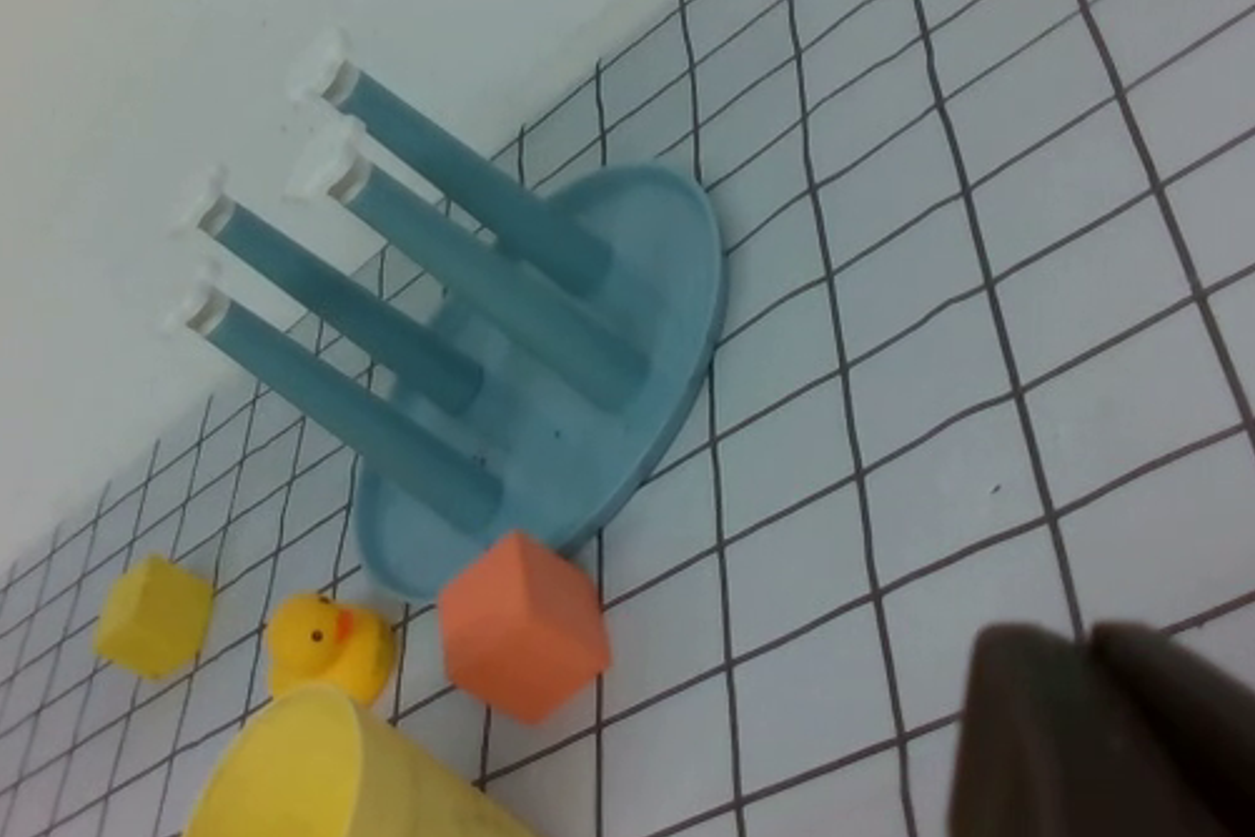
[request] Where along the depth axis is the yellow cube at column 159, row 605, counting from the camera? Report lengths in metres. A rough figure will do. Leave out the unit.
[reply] 0.64
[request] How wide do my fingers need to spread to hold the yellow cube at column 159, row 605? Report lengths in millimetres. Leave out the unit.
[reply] 46
